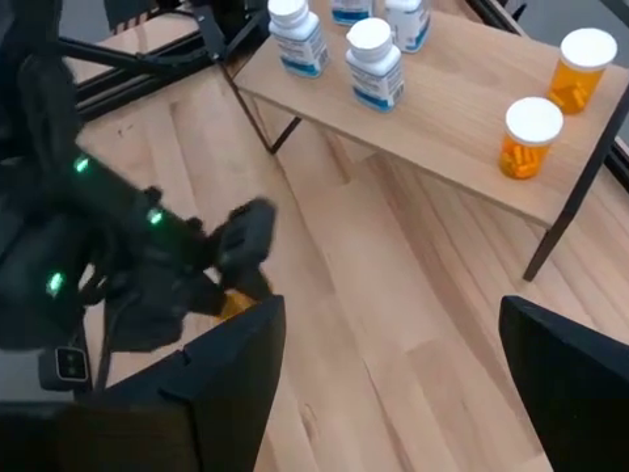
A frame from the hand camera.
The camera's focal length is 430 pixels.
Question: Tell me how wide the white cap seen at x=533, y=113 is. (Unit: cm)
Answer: 4.4 cm, roughly.

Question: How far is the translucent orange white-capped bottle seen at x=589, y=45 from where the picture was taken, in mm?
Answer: Roughly 364 mm from the viewpoint.

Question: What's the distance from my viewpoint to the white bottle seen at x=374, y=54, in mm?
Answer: 388 mm, roughly.

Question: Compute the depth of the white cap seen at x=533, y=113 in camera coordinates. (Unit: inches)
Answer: Roughly 13.7 in.

